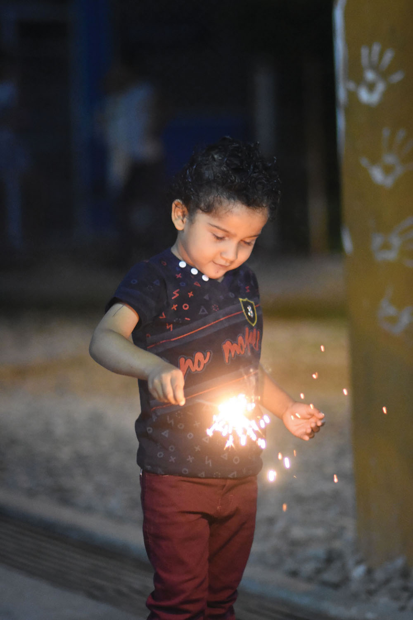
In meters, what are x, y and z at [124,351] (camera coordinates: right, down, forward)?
(-0.19, 0.09, 3.69)

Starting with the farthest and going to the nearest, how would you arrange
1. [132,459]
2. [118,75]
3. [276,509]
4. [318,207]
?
[318,207] → [118,75] → [132,459] → [276,509]

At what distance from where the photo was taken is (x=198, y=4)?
85.6ft

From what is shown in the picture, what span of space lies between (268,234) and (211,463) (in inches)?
837

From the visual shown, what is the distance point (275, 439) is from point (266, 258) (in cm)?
1464

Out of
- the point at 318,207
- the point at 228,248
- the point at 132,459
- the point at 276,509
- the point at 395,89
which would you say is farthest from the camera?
the point at 318,207

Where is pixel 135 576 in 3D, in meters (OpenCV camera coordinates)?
(-0.27, 1.00, 6.14)

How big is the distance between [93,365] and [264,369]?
8.98m

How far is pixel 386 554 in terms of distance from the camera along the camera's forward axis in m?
6.04

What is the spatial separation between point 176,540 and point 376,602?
171 centimetres

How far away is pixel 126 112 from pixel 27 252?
710 centimetres

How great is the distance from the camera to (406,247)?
5721mm

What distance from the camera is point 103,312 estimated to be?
55.0ft

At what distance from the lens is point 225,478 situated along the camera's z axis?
4124mm

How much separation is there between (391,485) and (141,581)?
986 mm

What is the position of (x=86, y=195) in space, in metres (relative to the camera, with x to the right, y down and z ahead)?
(-1.98, -1.88, 27.01)

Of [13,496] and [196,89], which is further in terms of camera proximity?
[196,89]

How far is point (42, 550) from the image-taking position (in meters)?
6.56

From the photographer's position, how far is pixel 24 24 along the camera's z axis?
27.0 meters

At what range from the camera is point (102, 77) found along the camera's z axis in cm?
2644

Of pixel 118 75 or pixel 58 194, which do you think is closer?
pixel 118 75

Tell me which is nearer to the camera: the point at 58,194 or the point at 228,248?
the point at 228,248

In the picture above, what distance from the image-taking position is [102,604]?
565 centimetres
